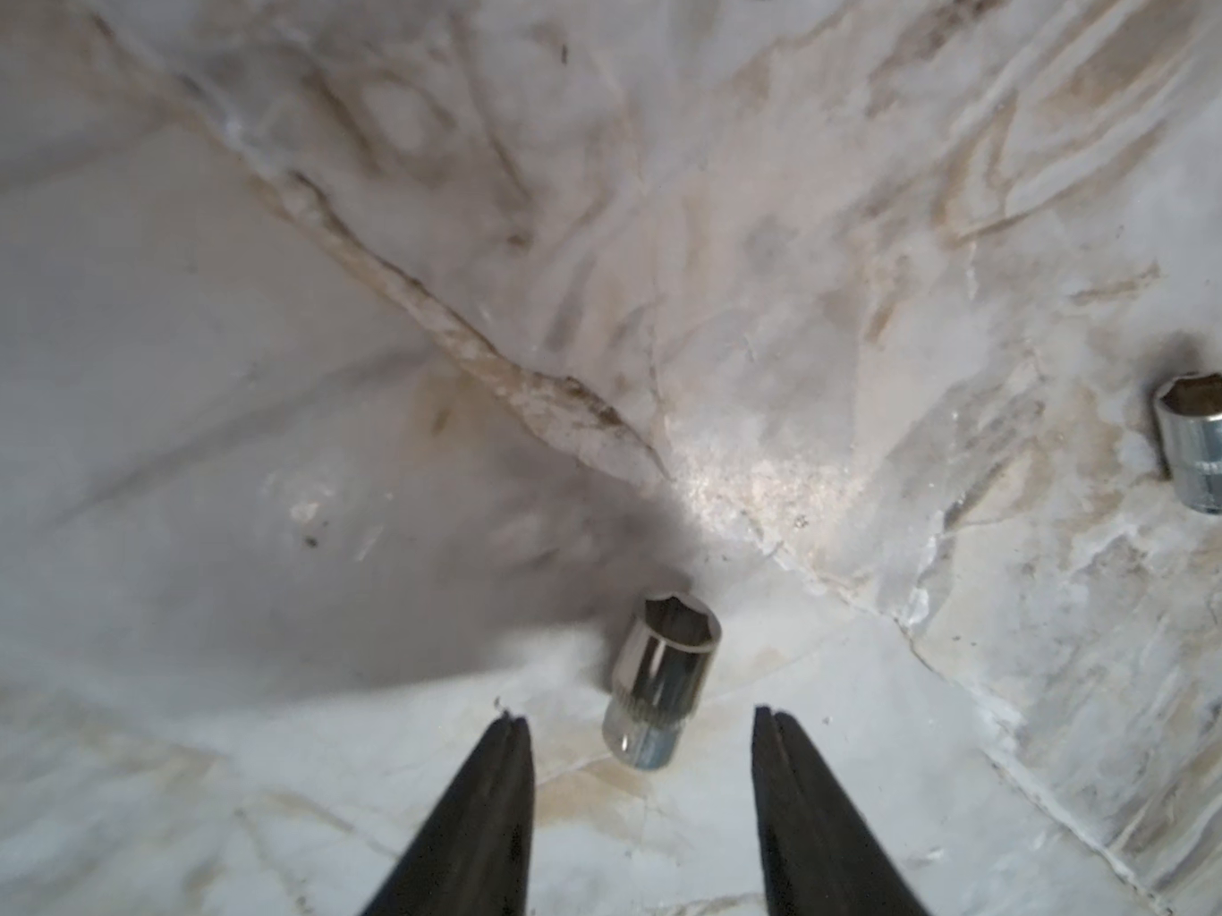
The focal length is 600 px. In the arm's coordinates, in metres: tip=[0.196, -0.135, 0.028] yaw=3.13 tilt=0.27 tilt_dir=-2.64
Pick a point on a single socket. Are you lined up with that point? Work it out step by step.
Single socket: pixel (663, 682)
Where the gripper would land: (640, 719)
Offset right in the picture ≈ 0.004 m
Offset up in the picture ≈ 0.006 m
Picture right, in the arm's axes = (cos(yaw), sin(yaw)) = (cos(3.13), sin(3.13)) = (-1.000, 0.012)
Picture up, in the arm's axes = (-sin(yaw), cos(yaw)) = (-0.012, -1.000)
Move = offset right * picture right + offset up * picture up = 0.004 * (-1.000, 0.012) + 0.006 * (-0.012, -1.000) = (-0.004, -0.006) m
New position = tip + move = (0.196, -0.135) + (-0.004, -0.006) = (0.192, -0.141) m
Distance to move = sqrt((-0.004)^2 + (-0.006)^2) = 0.007 m
Lined up (within 0.02 m)? 0.007 < 0.02, so yes
